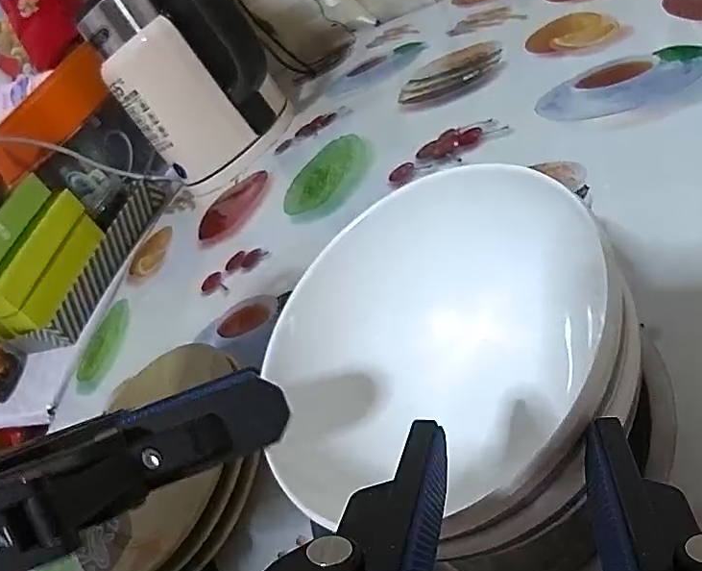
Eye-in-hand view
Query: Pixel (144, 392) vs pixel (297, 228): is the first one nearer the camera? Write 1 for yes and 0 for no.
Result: 1
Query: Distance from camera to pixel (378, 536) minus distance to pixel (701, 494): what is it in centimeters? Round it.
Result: Roughly -7 centimetres.
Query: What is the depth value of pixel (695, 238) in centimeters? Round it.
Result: Roughly 22 centimetres.
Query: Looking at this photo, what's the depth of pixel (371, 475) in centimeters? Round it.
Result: Roughly 18 centimetres.
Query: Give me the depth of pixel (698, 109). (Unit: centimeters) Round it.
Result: Roughly 26 centimetres.
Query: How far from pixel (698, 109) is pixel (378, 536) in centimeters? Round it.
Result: Roughly 29 centimetres.
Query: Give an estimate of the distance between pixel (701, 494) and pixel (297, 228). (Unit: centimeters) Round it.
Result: Roughly 33 centimetres.
